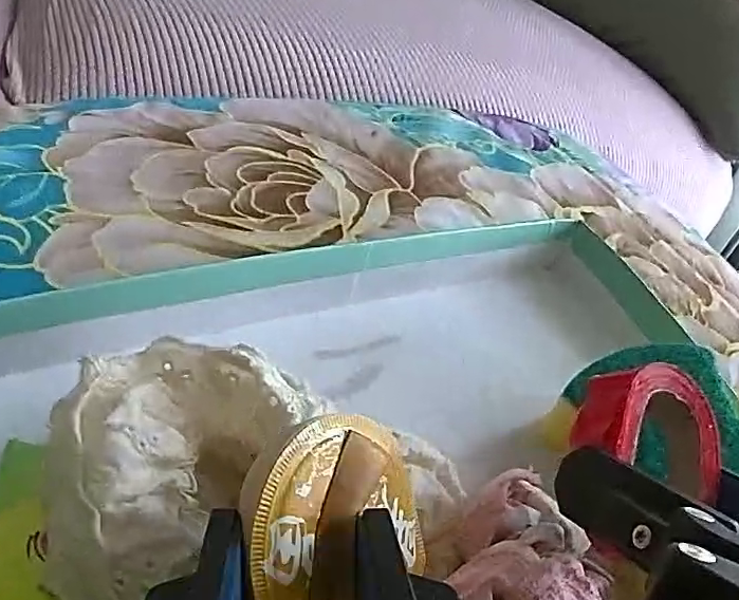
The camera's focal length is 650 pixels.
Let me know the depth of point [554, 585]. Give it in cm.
around 13.6 centimeters
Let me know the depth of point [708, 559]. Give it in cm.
around 8.6 centimeters
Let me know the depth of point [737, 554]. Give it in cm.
around 9.7 centimeters
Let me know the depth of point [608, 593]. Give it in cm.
around 15.2 centimeters
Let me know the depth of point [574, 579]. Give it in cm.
around 14.1 centimeters
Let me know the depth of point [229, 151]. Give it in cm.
around 31.1 centimeters
